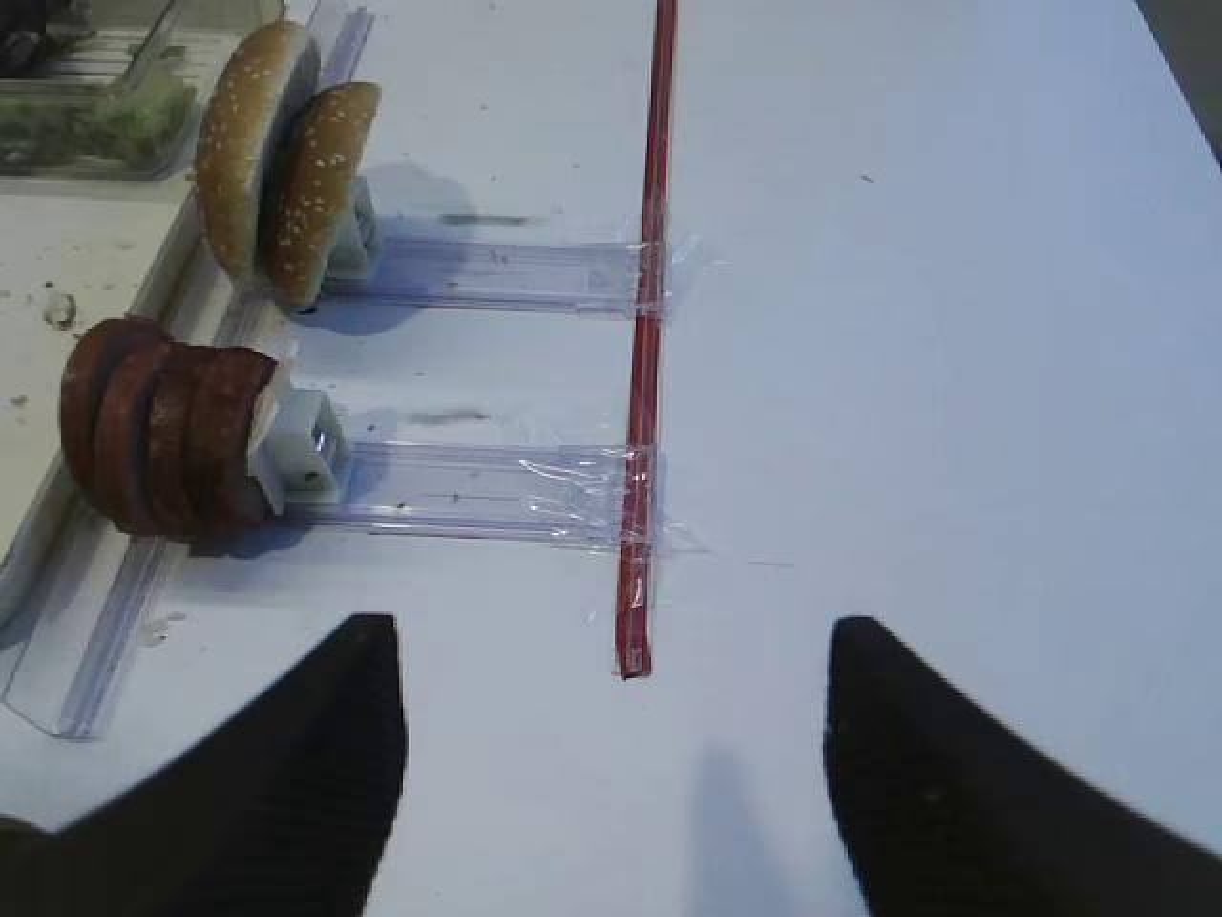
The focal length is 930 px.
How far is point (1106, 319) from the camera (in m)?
0.386
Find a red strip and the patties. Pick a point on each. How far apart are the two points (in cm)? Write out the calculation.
Red strip: pixel (648, 365), depth ≈ 37.1 cm
Patties: pixel (163, 430), depth ≈ 28.0 cm
Difference in the image plane ≈ 15.0 cm
Depth difference = 37.1 − 28.0 = 9.1 cm
Distance = √(difference in the image plane² + depth difference²) = √(15.0² + 9.1²) = 17.5 cm
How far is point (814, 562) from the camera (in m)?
0.320
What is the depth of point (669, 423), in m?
0.354
